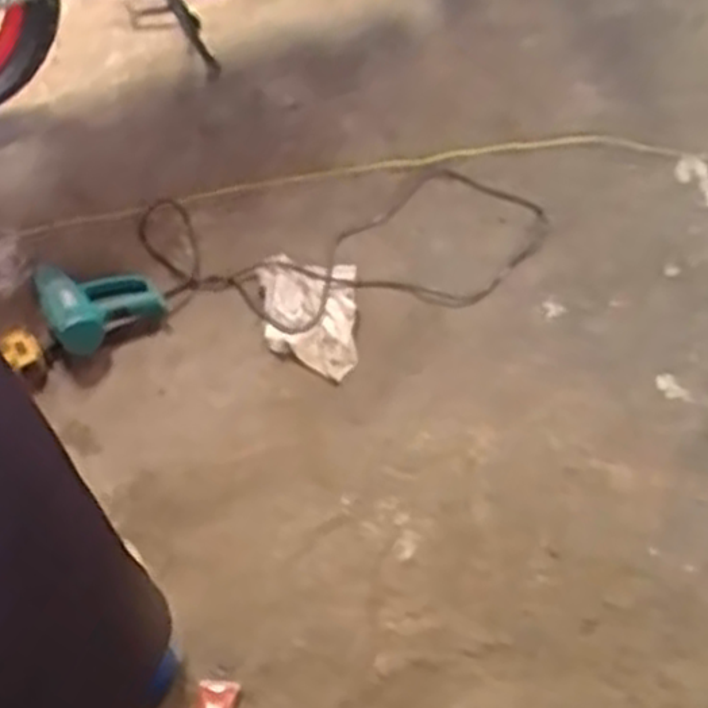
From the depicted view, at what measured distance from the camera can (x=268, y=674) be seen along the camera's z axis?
127.9 cm

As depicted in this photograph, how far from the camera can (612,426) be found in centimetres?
148.8

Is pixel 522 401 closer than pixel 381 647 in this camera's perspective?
No

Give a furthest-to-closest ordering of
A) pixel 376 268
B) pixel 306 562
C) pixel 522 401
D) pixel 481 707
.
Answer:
pixel 376 268, pixel 522 401, pixel 306 562, pixel 481 707

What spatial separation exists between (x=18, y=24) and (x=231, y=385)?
0.87m

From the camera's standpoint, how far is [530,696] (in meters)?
1.25

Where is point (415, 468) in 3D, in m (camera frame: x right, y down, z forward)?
(0.087, 0.163, 1.435)

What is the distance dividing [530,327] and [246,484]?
1.689ft

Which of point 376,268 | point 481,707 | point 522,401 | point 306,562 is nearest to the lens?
point 481,707

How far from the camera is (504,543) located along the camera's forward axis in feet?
4.52

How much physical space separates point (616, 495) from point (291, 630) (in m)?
0.48

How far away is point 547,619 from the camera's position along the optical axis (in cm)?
132.0

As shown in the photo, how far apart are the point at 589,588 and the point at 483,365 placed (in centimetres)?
40.8

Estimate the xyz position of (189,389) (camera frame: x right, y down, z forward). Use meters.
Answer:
(-0.257, 0.056, 1.550)

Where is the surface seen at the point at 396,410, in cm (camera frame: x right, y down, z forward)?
(6.3, 8.4, 149.6)

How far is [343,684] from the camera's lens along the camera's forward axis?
4.234ft

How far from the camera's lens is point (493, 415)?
1.50 m

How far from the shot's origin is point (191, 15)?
1990mm

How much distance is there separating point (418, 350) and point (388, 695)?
54.1 cm

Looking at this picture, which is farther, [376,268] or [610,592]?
[376,268]

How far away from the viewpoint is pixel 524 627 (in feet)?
4.22

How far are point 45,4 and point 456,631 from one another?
1343 millimetres
